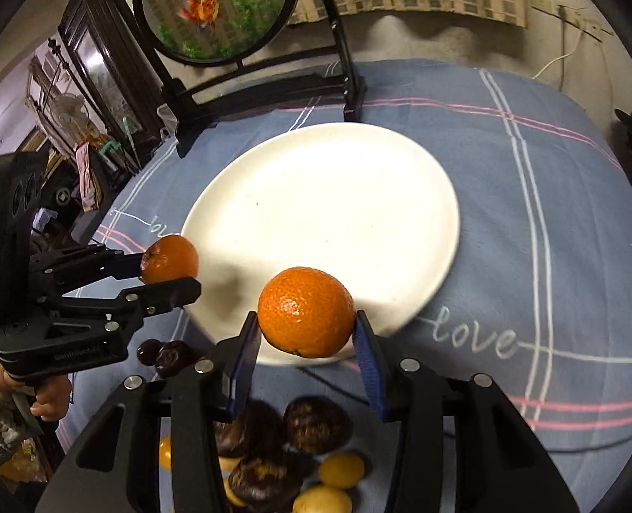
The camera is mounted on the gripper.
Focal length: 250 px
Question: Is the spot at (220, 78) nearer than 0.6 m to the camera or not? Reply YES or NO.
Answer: YES

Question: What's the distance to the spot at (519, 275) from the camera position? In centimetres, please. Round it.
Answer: 15 cm

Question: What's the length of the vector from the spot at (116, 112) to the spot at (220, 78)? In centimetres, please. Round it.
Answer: 152 cm

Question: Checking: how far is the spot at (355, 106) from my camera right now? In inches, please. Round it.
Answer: 12 in

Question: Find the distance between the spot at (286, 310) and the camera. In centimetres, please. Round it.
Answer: 10 cm

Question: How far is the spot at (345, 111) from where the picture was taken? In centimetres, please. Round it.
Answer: 30 cm

